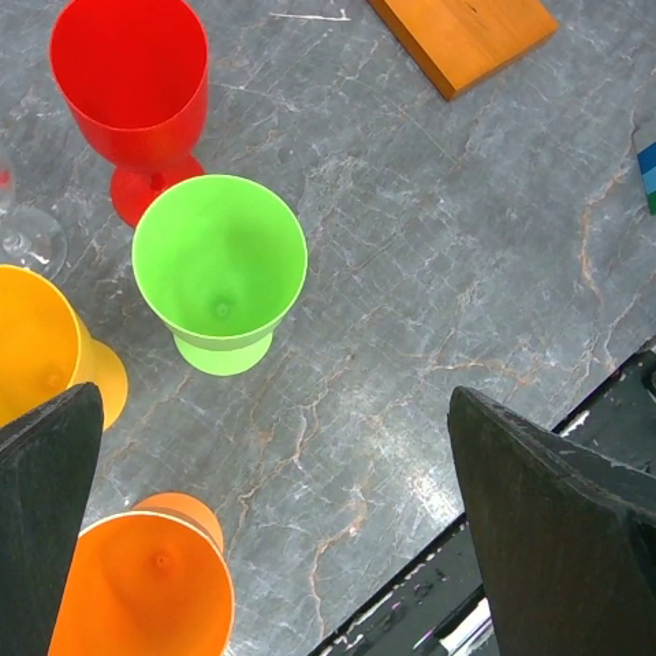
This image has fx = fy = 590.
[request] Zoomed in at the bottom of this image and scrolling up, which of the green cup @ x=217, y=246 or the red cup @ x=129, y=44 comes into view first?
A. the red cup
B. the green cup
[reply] B. the green cup
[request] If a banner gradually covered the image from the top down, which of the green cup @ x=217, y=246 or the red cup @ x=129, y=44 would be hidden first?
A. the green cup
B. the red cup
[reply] B. the red cup
